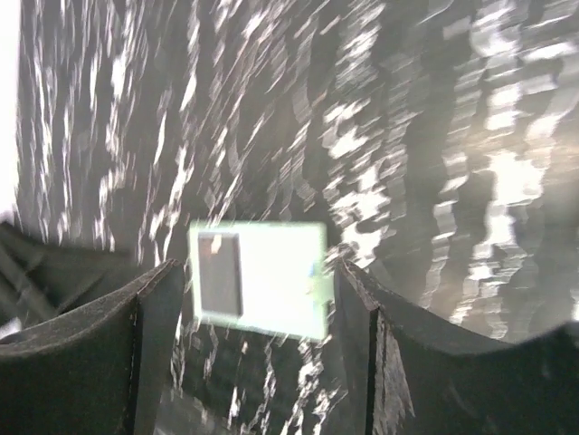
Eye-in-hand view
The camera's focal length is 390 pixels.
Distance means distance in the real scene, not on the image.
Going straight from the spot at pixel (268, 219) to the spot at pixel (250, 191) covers 3.5 centimetres.
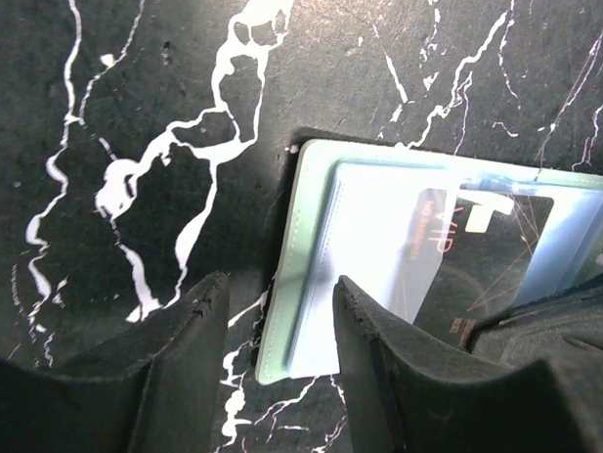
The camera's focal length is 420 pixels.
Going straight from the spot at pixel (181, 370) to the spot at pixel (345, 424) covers 16.1 centimetres.
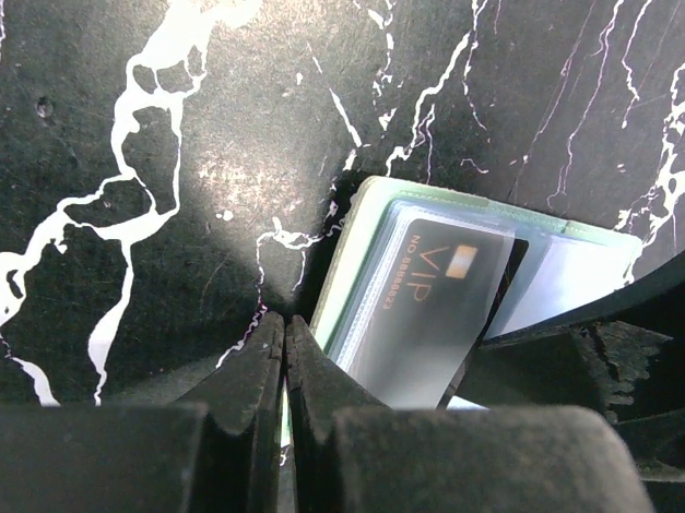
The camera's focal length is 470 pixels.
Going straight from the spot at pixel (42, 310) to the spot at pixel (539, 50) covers 16.0 centimetres.
